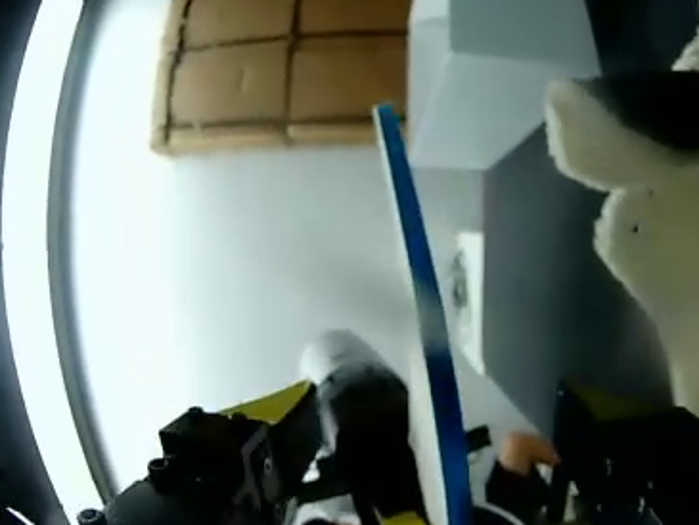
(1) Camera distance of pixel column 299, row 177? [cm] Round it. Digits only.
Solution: 154
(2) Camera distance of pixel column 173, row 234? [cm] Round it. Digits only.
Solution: 160
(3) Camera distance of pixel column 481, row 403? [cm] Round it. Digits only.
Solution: 157
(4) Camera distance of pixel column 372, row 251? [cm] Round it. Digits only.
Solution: 154
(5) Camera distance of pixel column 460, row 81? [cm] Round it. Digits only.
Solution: 34
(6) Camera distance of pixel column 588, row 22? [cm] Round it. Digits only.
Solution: 28
